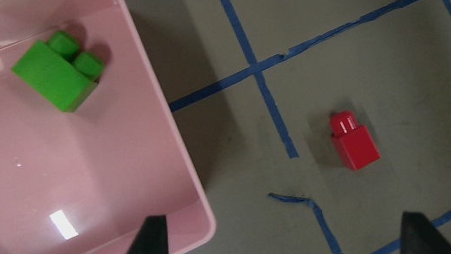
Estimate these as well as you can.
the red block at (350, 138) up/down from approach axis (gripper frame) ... Down by 2.8 cm.
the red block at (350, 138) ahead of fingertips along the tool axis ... 24.5 cm.
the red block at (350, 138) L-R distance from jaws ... Right by 8.7 cm.
